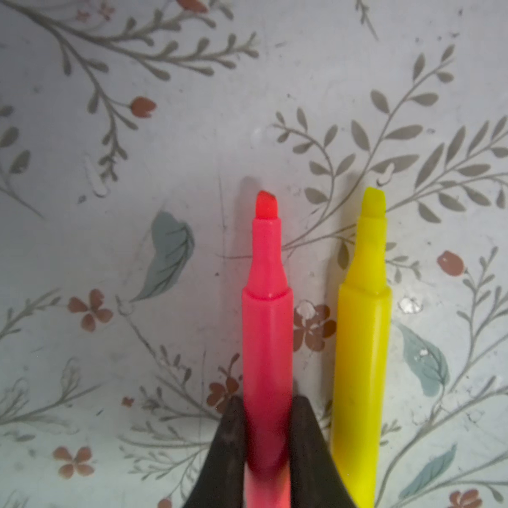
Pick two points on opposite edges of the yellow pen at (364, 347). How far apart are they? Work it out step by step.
True span ≈ 1.4 cm
Edges: (336, 346), (387, 349)
Span in pixels = √((387 − 336)² + (349 − 346)²) = 51 px
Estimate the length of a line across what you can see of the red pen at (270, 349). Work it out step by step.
True span ≈ 1.4 cm
Edges: (242, 349), (292, 349)
Span in pixels = 292 − 242 = 50 px
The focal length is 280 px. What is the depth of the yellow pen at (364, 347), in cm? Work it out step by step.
Depth = focal length × true span ÷ span in pixels = 280 × 1.4 ÷ 51 = 7.7 cm
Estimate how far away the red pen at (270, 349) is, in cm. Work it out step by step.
Depth = focal length × true span ÷ span in pixels = 280 × 1.4 ÷ 50 = 7.8 cm
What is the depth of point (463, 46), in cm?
7.6
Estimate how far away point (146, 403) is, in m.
0.096
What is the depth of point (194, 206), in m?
0.082
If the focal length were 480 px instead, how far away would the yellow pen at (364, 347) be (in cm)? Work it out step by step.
Depth = focal length × true span ÷ span in pixels = 480 × 1.4 ÷ 51 = 13.2 cm
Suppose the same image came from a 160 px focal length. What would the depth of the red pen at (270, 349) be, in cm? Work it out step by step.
Depth = focal length × true span ÷ span in pixels = 160 × 1.4 ÷ 50 = 4.5 cm
